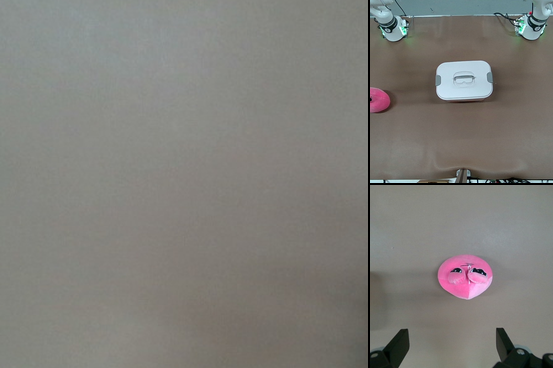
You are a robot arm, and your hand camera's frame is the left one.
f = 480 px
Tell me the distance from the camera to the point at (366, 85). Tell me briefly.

536 mm, roughly.

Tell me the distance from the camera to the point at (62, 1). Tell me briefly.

568 mm, roughly.

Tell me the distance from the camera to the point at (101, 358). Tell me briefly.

633 mm, roughly.

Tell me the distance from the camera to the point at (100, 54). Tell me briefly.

571 mm, roughly.

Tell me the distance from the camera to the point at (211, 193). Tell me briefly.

579 mm, roughly.

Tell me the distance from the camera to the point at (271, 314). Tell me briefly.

592 mm, roughly.

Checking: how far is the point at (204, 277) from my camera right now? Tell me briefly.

I'd say 596 mm.

